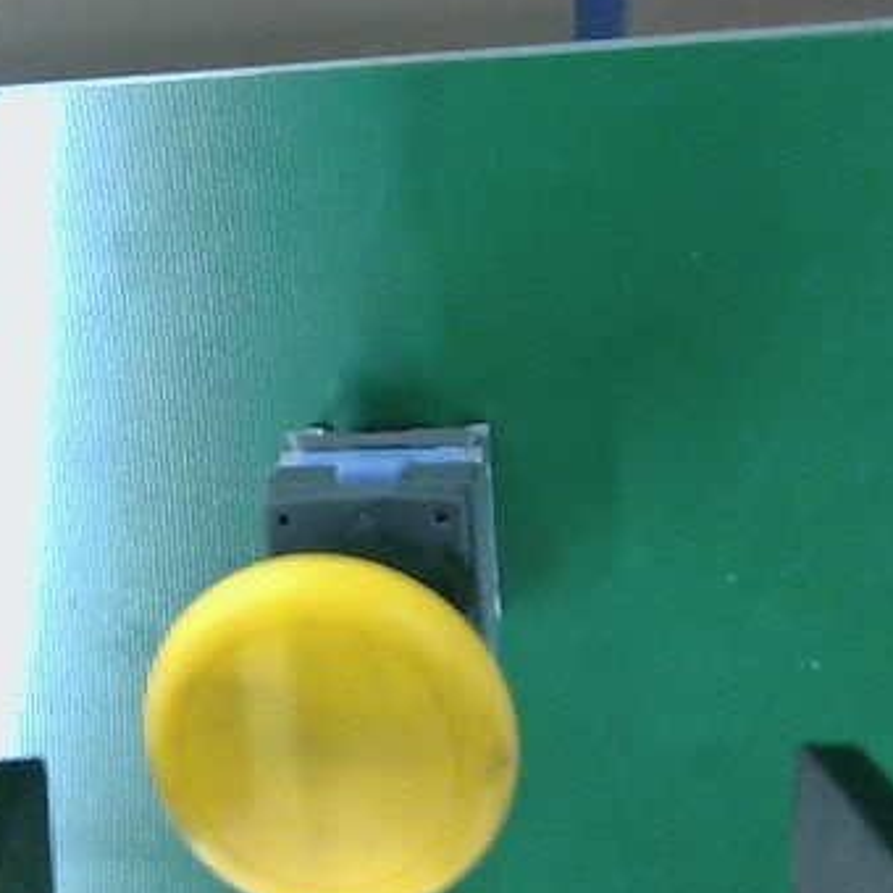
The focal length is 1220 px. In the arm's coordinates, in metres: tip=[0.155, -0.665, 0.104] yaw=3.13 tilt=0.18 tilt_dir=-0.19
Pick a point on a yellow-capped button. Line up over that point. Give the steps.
Yellow-capped button: at (326, 718)
Going straight down, the gripper lands at: (413, 775)
Gap right in the picture: about -0.010 m
Gap up in the picture: about 0.011 m
Picture right, in the arm's axes = (cos(yaw), sin(yaw)) = (cos(3.13), sin(3.13)) = (-1.000, 0.012)
Picture up, in the arm's axes = (-sin(yaw), cos(yaw)) = (-0.012, -1.000)
Move = gap right * picture right + gap up * picture up = -0.010 * (-1.000, 0.012) + 0.011 * (-0.012, -1.000) = (0.010, -0.011) m
Target = tip + move = (0.155, -0.665) + (0.010, -0.011) = (0.165, -0.676) m
Length of the move = sqrt(0.010^2 + (-0.011)^2) = 0.015 m
Lined up to begin with (within 0.02 m)? 0.015 < 0.02, so yes
